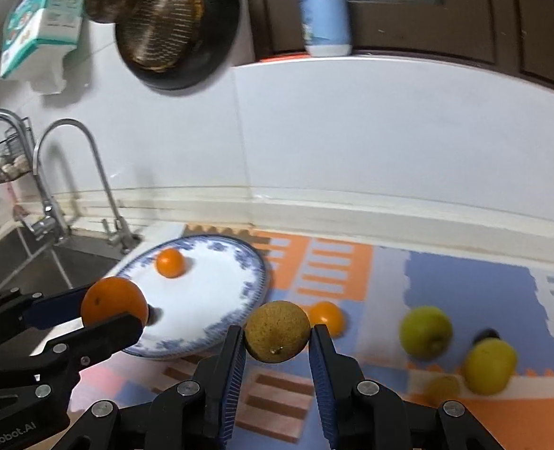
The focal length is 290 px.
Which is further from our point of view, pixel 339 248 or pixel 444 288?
pixel 339 248

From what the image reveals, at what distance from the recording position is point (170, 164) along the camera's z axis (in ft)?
1.558

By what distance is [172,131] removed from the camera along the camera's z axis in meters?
0.439

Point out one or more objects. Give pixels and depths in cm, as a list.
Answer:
- counter [437,232]: 35.6 cm

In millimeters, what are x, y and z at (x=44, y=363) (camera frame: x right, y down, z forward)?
(-94, 52, 78)

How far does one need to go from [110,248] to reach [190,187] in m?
0.196

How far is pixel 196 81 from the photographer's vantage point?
0.370 m

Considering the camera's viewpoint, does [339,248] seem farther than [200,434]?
Yes

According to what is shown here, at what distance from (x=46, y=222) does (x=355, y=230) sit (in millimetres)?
652

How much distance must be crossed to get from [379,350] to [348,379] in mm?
185

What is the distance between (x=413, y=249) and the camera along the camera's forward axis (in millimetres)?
360

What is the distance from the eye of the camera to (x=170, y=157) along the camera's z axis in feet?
1.531

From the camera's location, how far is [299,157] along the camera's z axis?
39.4 cm

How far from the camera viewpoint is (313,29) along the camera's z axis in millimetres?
305

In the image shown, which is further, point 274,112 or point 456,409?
point 274,112

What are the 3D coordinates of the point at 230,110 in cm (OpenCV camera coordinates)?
(-6.5, -16.4, 39.1)

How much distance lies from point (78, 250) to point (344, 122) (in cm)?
55.3

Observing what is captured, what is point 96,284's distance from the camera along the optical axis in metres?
0.140
